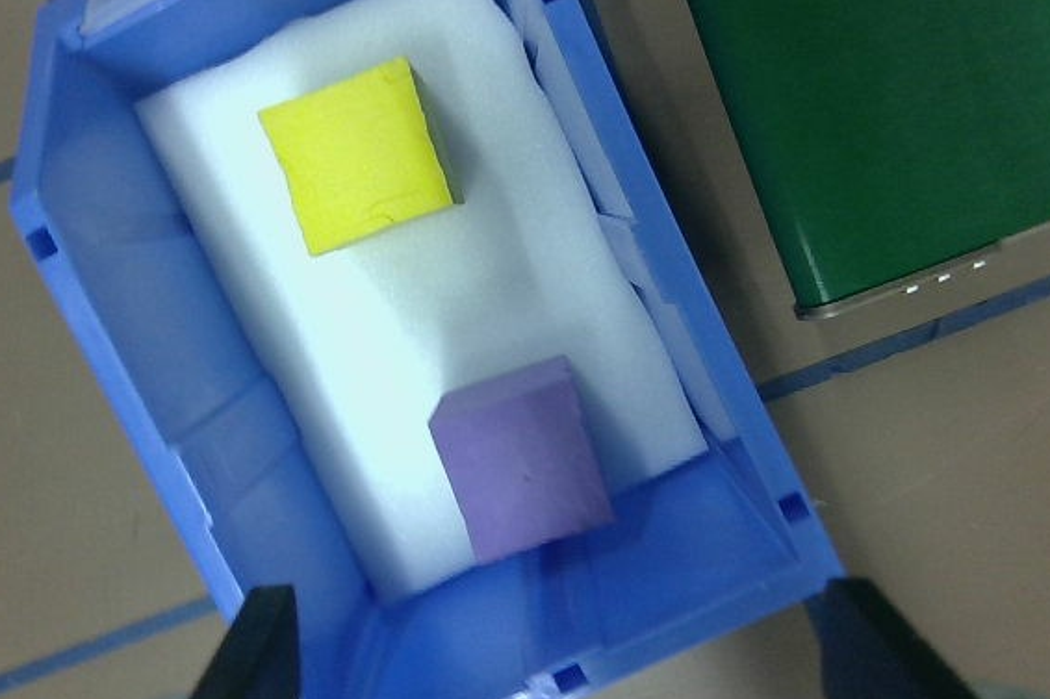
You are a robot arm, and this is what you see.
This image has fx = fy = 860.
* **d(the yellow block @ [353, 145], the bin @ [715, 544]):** 20.6 centimeters.
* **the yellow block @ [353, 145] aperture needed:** 5.8 centimeters.
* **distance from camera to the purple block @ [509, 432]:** 33.6 centimeters.
